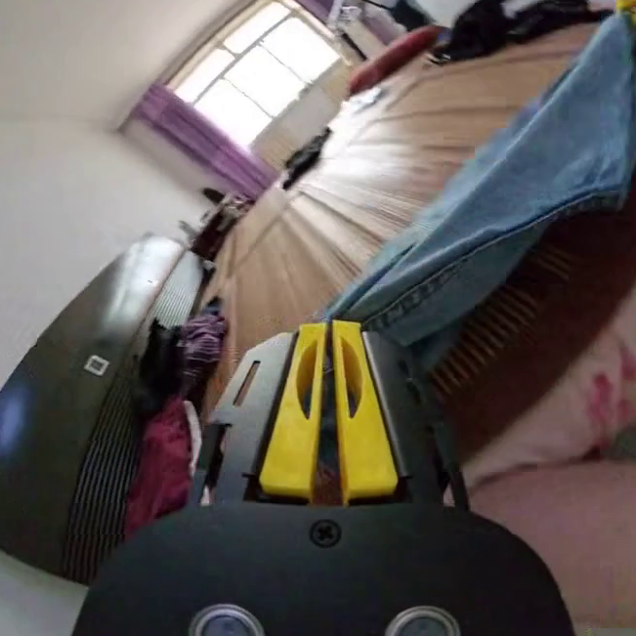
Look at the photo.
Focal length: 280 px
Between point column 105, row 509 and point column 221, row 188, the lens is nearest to point column 105, row 509.
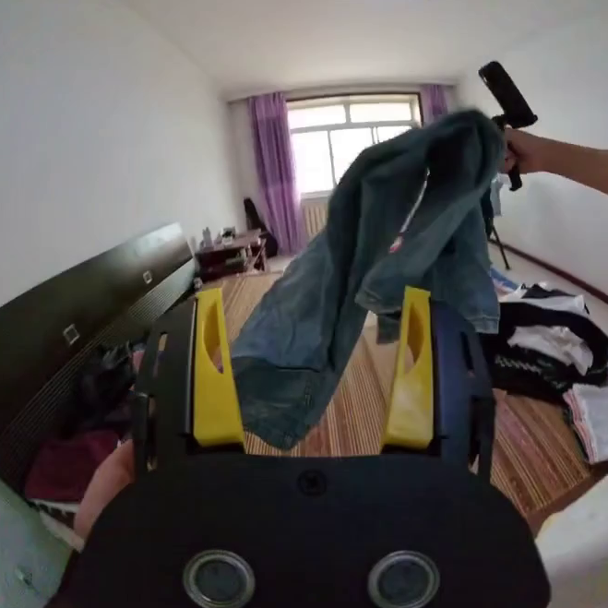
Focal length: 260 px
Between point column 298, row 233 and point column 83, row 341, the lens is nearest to point column 83, row 341.
